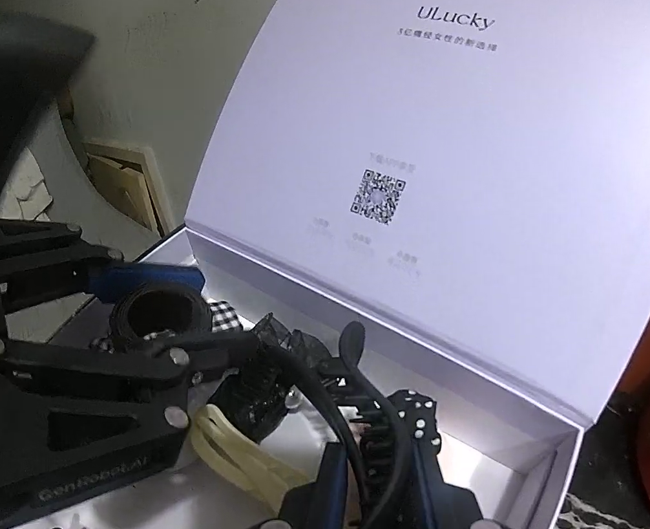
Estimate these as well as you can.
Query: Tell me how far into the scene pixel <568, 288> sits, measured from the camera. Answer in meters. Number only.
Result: 0.117
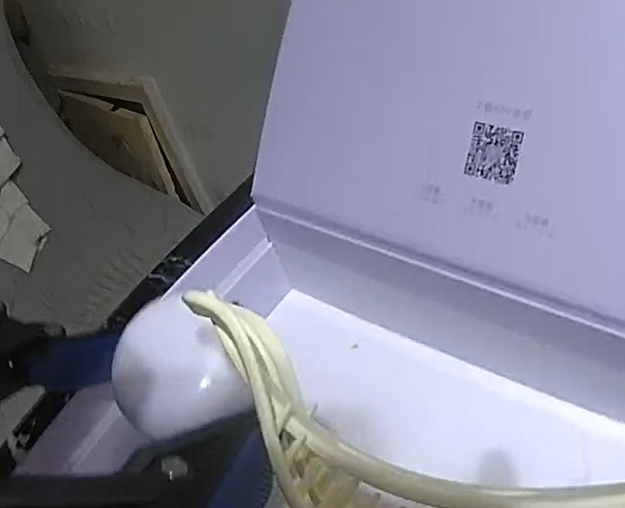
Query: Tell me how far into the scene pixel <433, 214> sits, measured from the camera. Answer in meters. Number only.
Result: 0.208
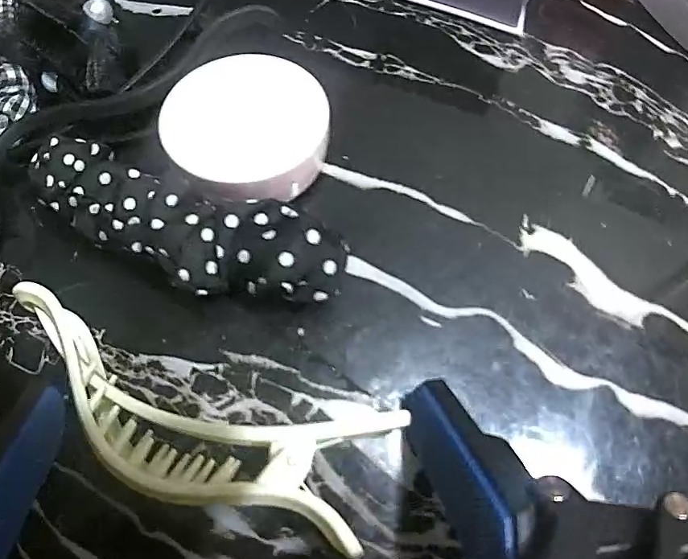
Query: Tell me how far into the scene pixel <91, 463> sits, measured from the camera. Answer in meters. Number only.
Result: 0.115
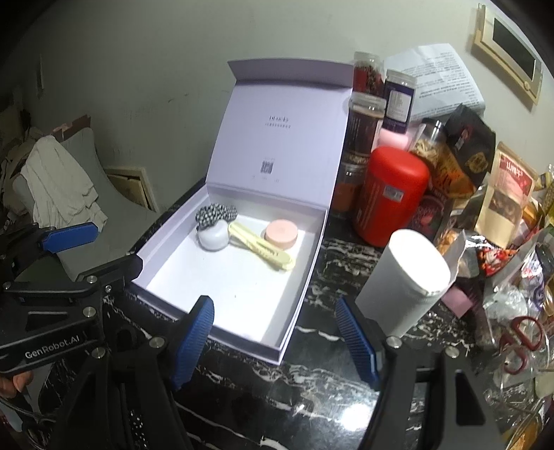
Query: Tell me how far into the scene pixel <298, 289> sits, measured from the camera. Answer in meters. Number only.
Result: 0.283
